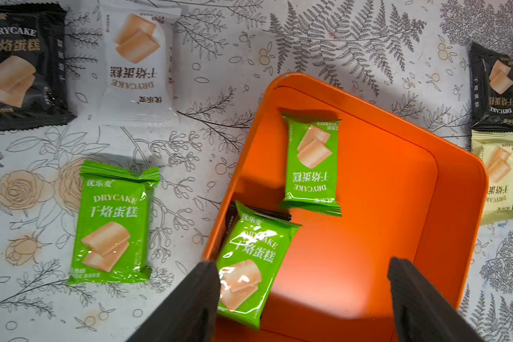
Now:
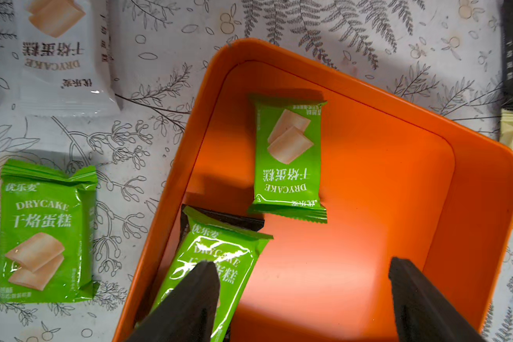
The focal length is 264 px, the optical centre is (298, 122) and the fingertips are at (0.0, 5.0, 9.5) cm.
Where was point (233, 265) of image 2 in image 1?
[272, 247]
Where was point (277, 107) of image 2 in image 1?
[305, 123]
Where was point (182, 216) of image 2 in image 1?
[229, 210]
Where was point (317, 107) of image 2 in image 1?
[335, 124]
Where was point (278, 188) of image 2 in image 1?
[304, 188]
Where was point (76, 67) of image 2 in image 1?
[151, 87]
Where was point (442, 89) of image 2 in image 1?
[427, 113]
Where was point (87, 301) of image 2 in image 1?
[141, 283]
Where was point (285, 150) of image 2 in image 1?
[310, 157]
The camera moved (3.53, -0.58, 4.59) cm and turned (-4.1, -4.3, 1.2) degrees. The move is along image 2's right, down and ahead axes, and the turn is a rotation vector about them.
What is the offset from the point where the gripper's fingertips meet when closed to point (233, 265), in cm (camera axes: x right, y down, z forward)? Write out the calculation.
In image 1: (272, 247)
Lens distortion: small
Corrected for the turn = (272, 247) rotated by (4.1, 4.3, -1.2) degrees = (295, 224)
Shift in x = 295 − 233 = 62 px
Pixels from centre = 295 − 298 = -3 px
Depth = (focal length × move right − pixels from centre × move ahead) / shift = (264 × 3.53 − (-3) × 4.59) / 62 = (931.92 − (-13.77)) / 62 = 945.69 / 62 = 15.3 cm
Right of the camera ≈ -3.8 cm
Down from the camera ≈ 7.8 cm
Offset = (right, down, depth) − fingertips = (-3.8, 7.8, 15.3) − (0.0, 5.0, 9.5) = (-3.8, 2.8, 5.8) cm
Between the fingers? no
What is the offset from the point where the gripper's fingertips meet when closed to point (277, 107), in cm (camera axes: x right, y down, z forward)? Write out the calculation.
In image 1: (305, 123)
Lens distortion: small
Corrected for the turn = (305, 123) rotated by (4.1, 4.3, -1.2) degrees = (325, 104)
Shift in x = 325 − 277 = 48 px
Pixels from centre = 325 − 298 = 27 px
Depth = (focal length × move right − pixels from centre × move ahead) / shift = (264 × 3.53 − 27 × 4.59) / 48 = (931.92 − 123.93) / 48 = 807.99 / 48 = 16.8 cm
Right of the camera = (x − centre x) × depth / focal length = (277 − 298) × 16.8 / 264 = -1.3 cm
Down from the camera = (y − centre y) × depth / focal length = (107 − 122) × 16.8 / 264 = -1.0 cm
Offset = (right, down, depth) − fingertips = (-1.3, -1.0, 16.8) − (0.0, 5.0, 9.5) = (-1.3, -6.0, 7.3) cm
Between the fingers? no
